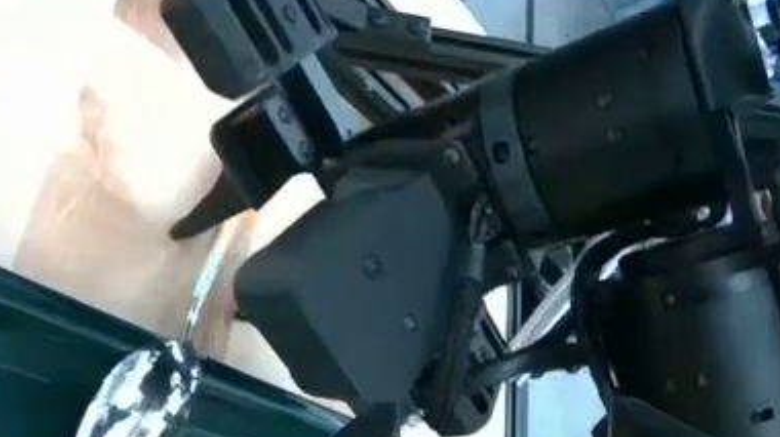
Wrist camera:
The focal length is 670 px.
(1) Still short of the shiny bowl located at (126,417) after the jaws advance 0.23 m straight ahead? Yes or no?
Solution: No.
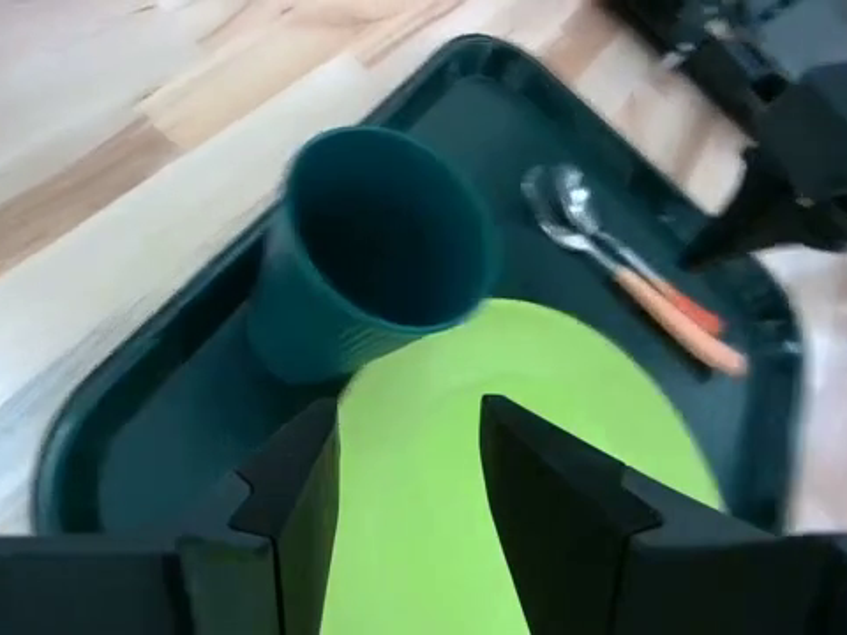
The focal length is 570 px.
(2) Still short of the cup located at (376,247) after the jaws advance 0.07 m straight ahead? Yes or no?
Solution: Yes.
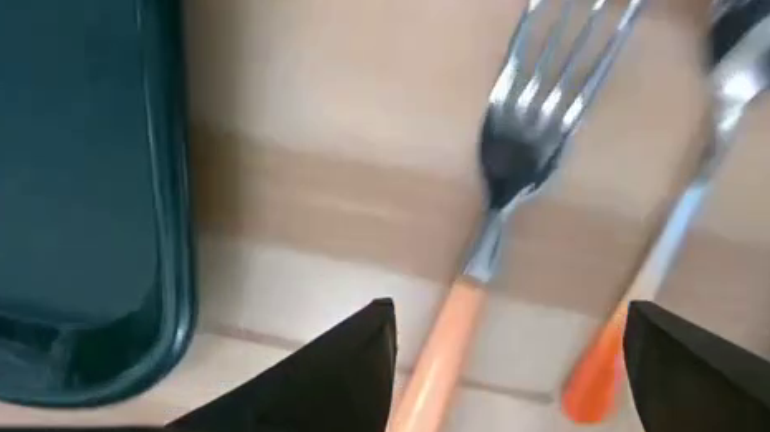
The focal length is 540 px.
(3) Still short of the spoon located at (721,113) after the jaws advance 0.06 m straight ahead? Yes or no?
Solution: No.
